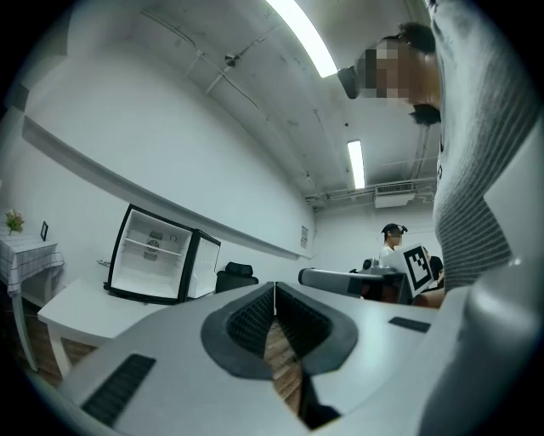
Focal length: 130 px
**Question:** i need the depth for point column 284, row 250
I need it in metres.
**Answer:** It's about 2.63 meters away.

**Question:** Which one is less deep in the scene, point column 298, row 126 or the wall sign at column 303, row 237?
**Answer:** Going with point column 298, row 126.

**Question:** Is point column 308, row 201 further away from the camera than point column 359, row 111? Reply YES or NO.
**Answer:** YES

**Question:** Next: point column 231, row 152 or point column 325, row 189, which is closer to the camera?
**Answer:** Point column 231, row 152 is nearer the lens.

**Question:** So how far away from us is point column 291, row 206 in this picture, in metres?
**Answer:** It's about 2.91 meters away.

